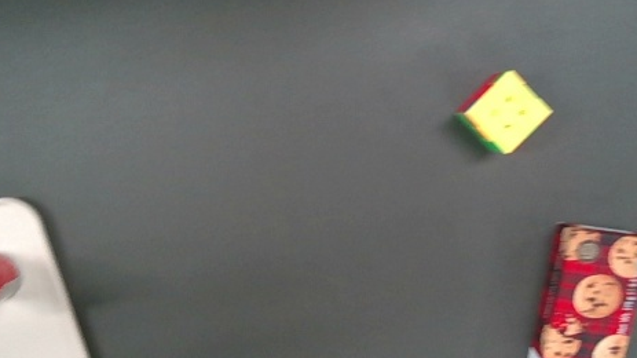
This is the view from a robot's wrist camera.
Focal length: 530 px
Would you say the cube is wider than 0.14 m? No
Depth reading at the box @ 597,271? Approximately 0.538 m
